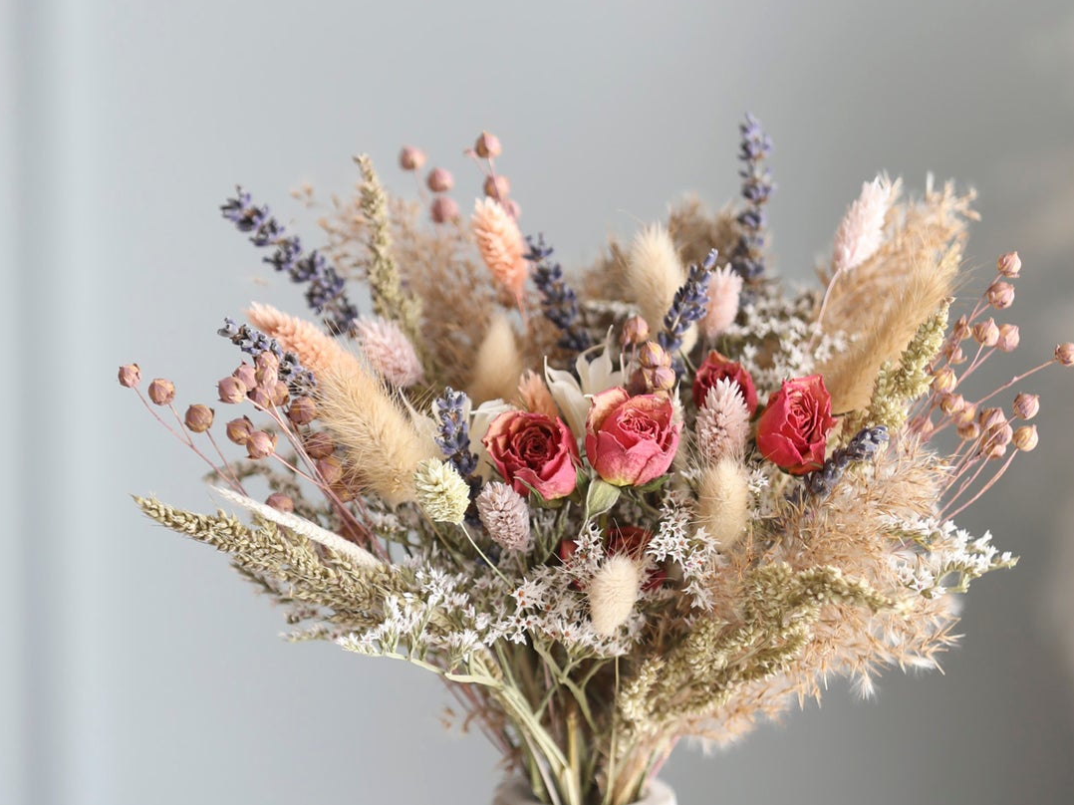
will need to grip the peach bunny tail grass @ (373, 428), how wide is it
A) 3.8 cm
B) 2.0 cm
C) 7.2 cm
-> B
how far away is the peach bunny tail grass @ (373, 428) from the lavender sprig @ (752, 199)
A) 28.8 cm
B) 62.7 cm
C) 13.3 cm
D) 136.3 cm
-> C
